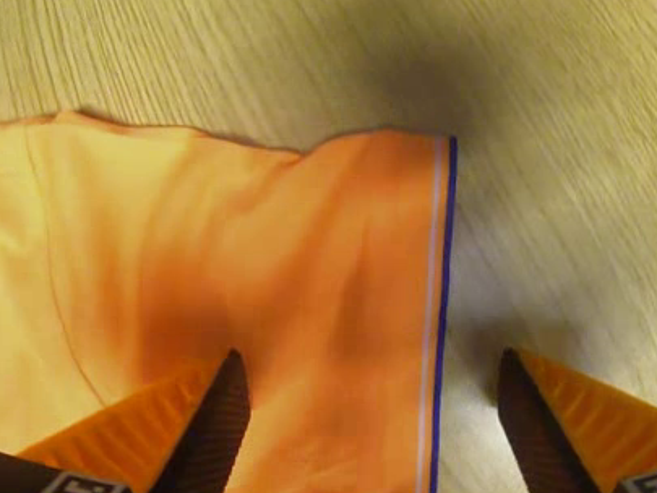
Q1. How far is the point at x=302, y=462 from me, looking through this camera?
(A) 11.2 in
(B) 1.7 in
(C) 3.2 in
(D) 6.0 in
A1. (D) 6.0 in

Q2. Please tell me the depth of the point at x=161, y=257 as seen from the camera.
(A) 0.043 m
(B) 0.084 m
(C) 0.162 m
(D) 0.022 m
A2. (C) 0.162 m

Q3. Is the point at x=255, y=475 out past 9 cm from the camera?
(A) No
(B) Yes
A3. (B) Yes

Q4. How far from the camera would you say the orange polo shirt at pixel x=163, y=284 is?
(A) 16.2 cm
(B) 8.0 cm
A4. (A) 16.2 cm

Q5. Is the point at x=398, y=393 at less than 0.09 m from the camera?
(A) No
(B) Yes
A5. (A) No

